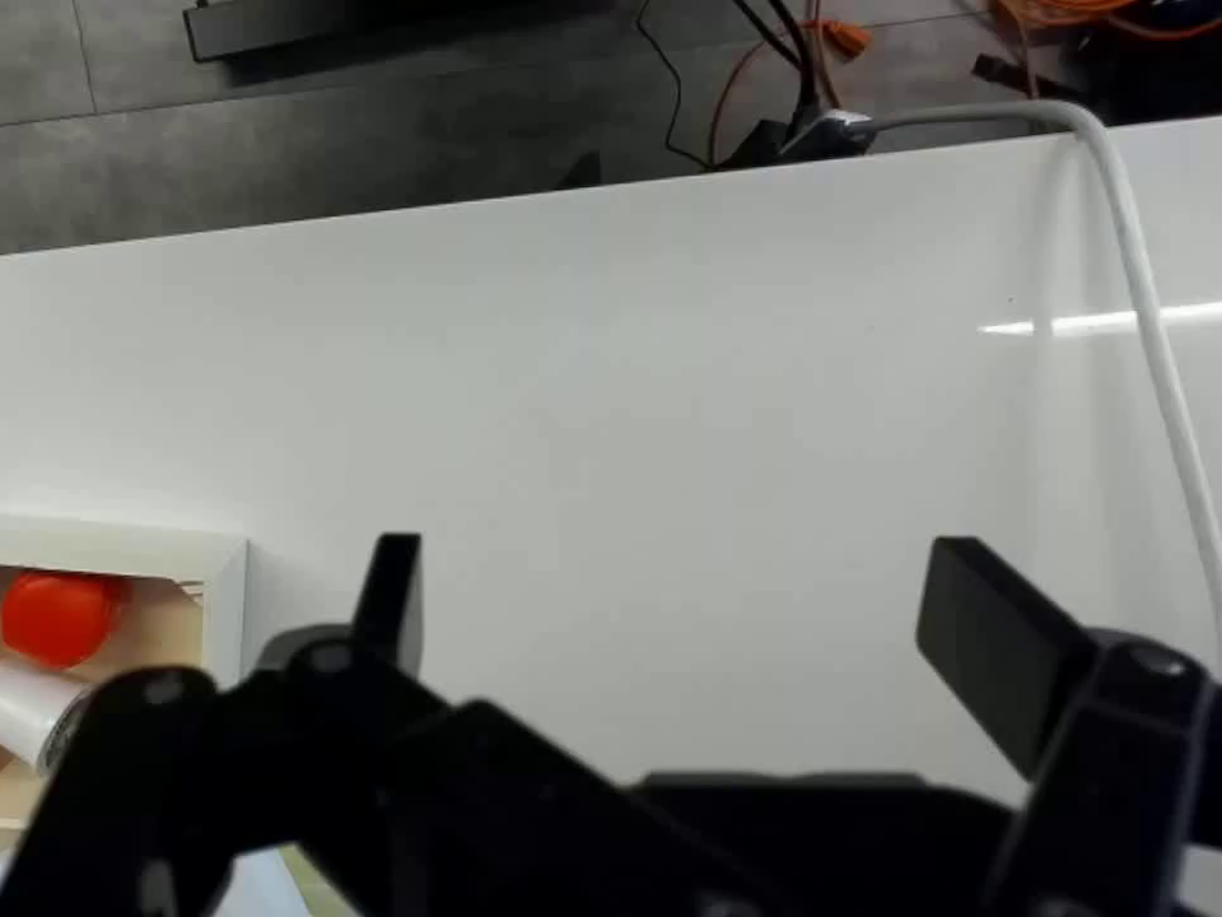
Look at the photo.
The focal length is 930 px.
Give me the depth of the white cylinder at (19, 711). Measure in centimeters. around 44.3 cm
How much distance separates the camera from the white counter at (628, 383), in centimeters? around 46.1 cm
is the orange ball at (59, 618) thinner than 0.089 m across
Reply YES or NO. YES
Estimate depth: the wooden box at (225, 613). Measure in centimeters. around 43.6 cm
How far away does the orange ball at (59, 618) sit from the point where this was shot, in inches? around 16.9 in
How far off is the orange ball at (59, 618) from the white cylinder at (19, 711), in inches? around 2.1 in
